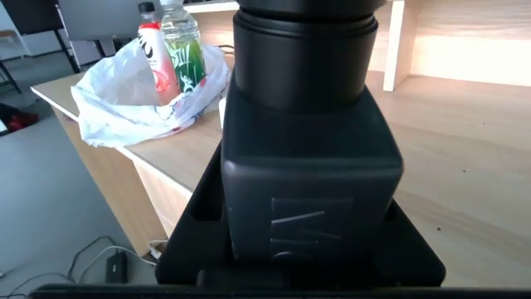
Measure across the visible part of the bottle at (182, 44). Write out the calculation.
Actual span ≈ 6.3 cm
Edge pixels: (166, 48), (199, 40)
Span in the image = √((199 - 166)² + (48 - 40)²) = 34 px
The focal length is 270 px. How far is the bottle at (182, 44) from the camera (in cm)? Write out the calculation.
Distance = focal length × actual span / span in the image = 270 × 6.3 / 34 = 50.0 cm
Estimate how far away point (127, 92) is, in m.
0.61
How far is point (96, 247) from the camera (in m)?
1.56
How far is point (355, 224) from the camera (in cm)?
6.2
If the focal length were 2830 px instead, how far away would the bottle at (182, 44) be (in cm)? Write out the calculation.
Distance = focal length × actual span / span in the image = 2830 × 6.3 / 34 = 524.4 cm
